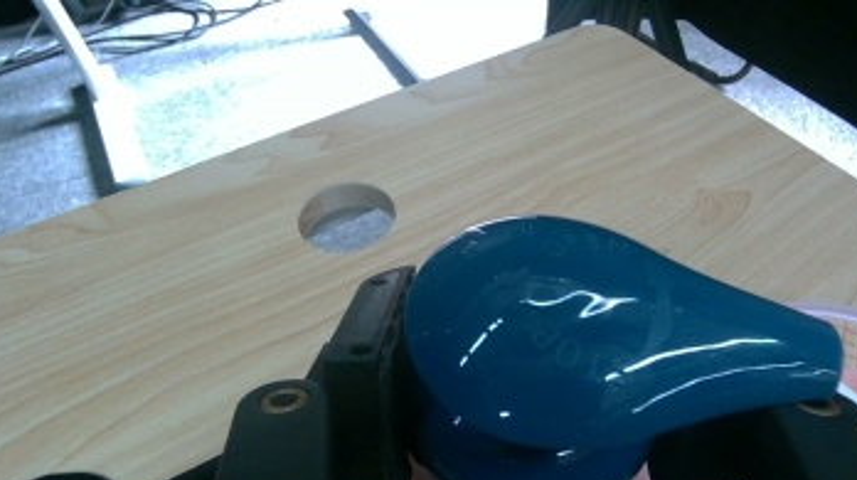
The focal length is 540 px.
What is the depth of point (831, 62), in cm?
100.4
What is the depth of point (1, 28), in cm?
157.7
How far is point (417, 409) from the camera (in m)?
0.086
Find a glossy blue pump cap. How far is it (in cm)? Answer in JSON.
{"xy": [584, 348], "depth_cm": 7.1}
